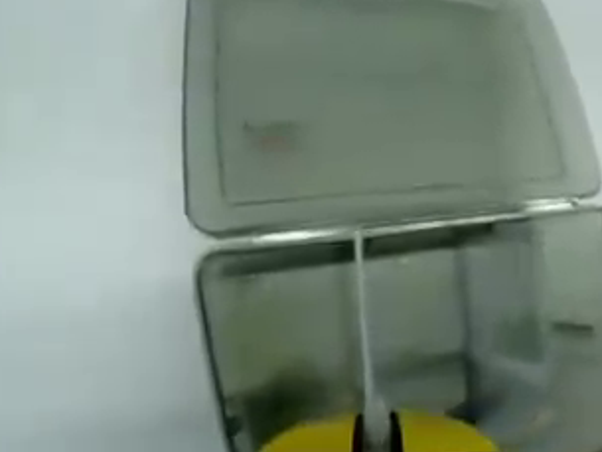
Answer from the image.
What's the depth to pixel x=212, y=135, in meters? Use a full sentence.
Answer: The depth of pixel x=212, y=135 is 0.136 meters.
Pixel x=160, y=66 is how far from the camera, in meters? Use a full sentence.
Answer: Pixel x=160, y=66 appears at a camera distance of 0.164 meters.
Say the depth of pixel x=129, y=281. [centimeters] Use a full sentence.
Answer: Pixel x=129, y=281 lies at roughly 15.6 centimeters from the camera.
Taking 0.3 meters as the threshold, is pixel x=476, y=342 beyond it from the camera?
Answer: no
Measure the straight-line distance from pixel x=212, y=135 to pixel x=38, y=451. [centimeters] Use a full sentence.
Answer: A string stretched from pixel x=212, y=135 to pixel x=38, y=451 would measure 15.9 centimeters.
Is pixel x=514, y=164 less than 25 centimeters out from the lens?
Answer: yes
